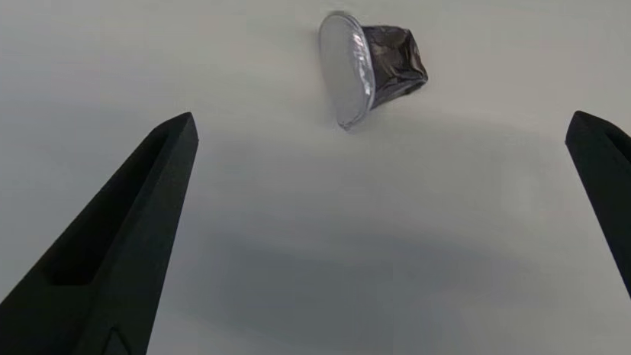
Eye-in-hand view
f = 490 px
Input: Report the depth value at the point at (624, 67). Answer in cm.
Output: It's about 16.2 centimetres away.
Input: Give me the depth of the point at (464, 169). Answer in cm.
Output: Depth: 16.9 centimetres.
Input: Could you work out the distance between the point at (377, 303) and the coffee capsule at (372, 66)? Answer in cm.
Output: Roughly 8.2 centimetres.
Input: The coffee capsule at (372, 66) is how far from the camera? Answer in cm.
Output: Estimated at 14.5 centimetres.
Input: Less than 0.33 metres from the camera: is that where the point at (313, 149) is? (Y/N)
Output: Y
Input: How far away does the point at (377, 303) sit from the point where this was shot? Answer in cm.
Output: Approximately 17.3 centimetres.
